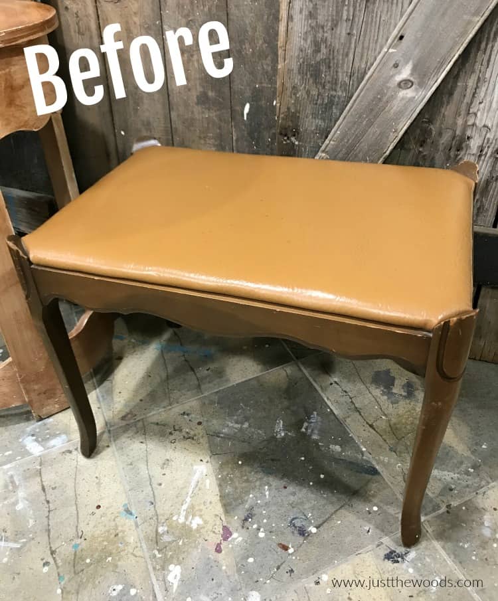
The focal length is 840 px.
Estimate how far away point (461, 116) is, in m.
1.374
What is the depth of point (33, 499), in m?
1.341
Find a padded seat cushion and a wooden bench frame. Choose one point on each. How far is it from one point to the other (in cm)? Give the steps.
Padded seat cushion: pixel (275, 233), depth ≈ 111.8 cm
Wooden bench frame: pixel (260, 319), depth ≈ 106.7 cm
Offset across the image ≈ 11.5 cm
Depth offset = 111.8 − 106.7 = 5.1 cm
Distance = √(offset across the image² + depth offset²) = √(11.5² + 5.1²) = 12.6 cm
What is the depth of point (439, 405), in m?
1.052
